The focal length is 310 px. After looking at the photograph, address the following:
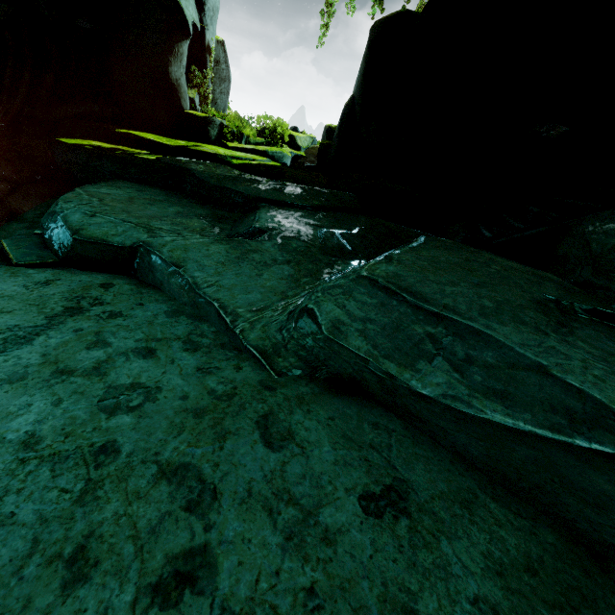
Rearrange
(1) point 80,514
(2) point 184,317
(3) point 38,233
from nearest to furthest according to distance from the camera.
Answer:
1. (1) point 80,514
2. (2) point 184,317
3. (3) point 38,233

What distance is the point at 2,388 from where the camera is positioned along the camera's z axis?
1478 mm

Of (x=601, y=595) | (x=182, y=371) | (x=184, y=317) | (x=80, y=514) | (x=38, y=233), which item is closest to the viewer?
(x=80, y=514)

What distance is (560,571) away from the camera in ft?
3.77

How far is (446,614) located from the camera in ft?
3.15

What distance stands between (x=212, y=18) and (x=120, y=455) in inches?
544

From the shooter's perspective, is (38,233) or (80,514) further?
(38,233)

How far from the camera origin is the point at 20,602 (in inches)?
32.9

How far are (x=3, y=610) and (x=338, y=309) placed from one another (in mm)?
1801

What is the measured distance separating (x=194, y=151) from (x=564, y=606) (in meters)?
10.2

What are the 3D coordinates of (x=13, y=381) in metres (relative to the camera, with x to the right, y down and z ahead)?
(-1.46, 0.37, 1.53)

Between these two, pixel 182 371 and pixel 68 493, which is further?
pixel 182 371

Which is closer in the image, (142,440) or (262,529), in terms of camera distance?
(262,529)

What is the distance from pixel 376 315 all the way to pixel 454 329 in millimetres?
457

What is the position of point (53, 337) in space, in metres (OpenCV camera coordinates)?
(-1.56, 0.19, 1.89)

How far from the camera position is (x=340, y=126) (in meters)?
11.5

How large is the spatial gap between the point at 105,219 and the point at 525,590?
4287mm

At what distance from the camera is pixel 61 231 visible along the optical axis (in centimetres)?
334

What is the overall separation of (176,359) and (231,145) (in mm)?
10096

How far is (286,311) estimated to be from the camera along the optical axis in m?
2.32

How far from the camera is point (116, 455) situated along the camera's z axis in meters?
1.24

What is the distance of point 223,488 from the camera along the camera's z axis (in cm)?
119

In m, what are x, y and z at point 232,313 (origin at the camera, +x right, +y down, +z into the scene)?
(-0.54, 0.05, 2.22)
